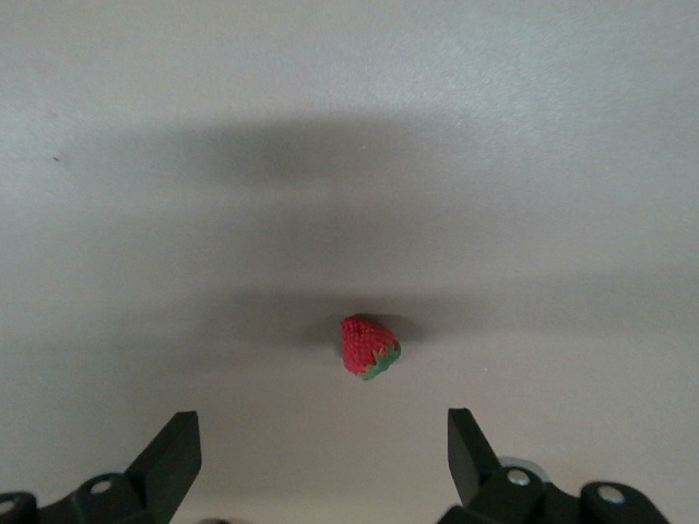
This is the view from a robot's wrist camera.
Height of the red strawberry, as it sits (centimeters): 1.8
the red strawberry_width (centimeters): 3.3
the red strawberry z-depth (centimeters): 24.7
